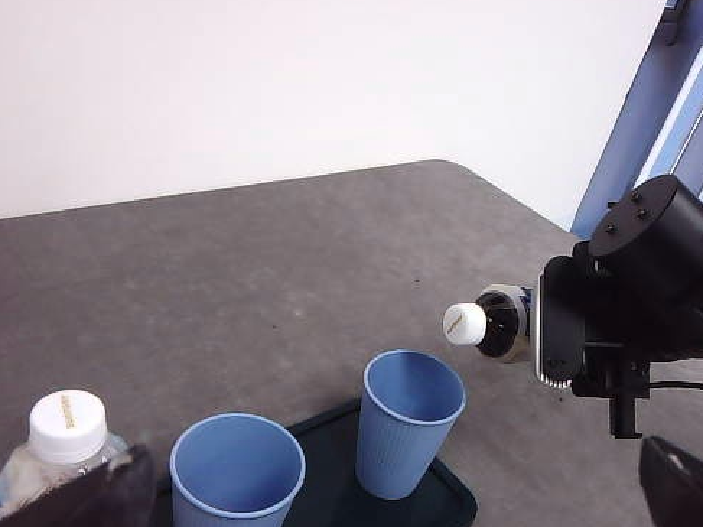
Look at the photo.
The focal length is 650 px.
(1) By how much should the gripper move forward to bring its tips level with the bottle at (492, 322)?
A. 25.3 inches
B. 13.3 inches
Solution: B
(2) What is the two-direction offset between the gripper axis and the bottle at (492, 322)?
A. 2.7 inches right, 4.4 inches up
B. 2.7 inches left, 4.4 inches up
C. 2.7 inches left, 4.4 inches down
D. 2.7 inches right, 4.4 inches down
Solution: D
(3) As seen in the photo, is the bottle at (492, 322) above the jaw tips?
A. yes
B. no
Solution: A
